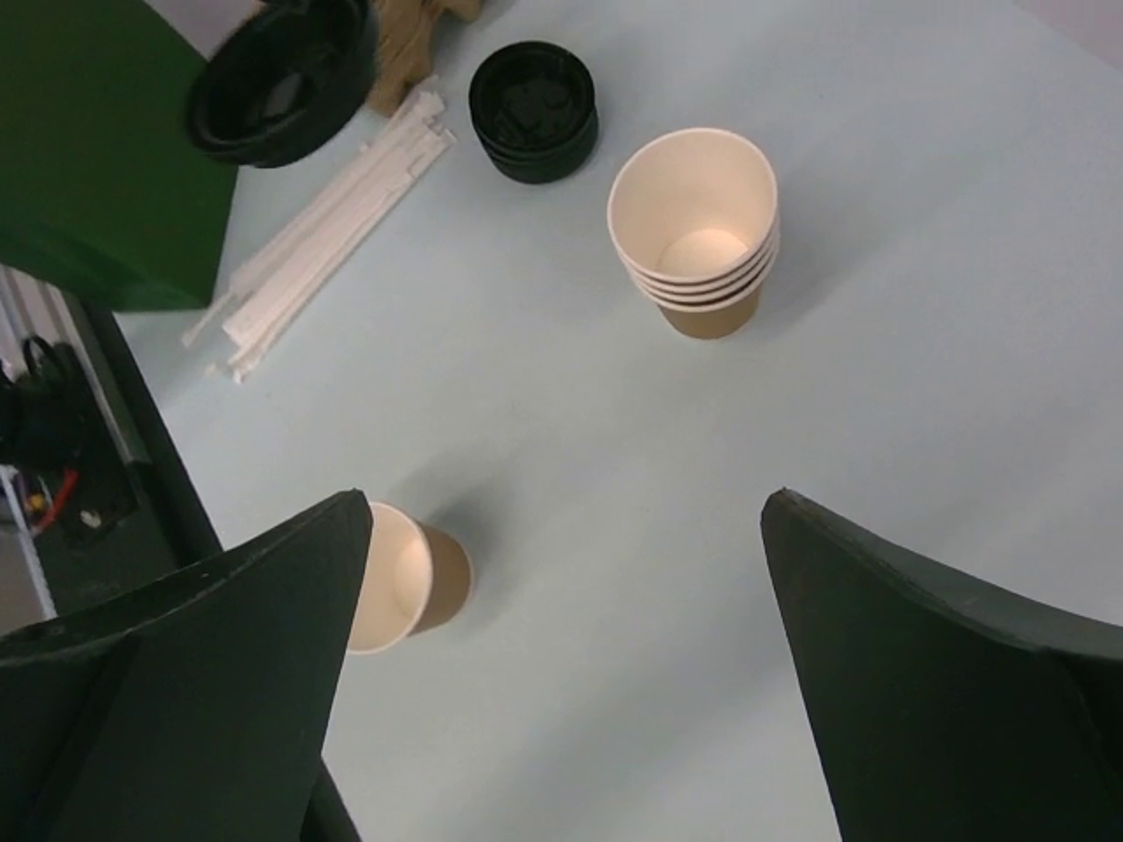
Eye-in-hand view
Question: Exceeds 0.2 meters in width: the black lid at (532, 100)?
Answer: No.

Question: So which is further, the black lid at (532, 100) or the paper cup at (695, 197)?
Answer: The black lid.

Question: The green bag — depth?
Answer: 0.51 meters.

